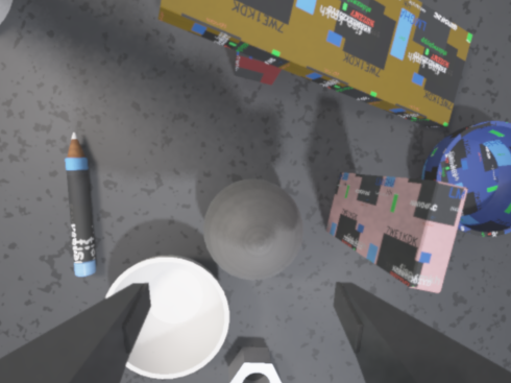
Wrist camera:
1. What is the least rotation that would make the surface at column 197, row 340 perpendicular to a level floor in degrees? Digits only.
29
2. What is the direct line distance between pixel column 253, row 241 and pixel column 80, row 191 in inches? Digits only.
5.6
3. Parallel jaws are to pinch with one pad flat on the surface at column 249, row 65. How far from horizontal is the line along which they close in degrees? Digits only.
0
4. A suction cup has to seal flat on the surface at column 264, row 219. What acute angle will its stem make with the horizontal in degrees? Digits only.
67
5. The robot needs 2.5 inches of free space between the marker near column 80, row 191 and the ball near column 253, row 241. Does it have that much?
Yes
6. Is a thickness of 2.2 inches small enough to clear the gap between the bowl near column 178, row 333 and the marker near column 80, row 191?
No
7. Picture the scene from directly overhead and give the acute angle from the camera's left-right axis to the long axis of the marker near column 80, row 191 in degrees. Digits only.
88
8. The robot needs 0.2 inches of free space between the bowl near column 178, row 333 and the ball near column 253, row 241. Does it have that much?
Yes
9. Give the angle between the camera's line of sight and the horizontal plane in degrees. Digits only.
81
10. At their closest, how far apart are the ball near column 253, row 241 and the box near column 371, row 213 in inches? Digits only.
1.3
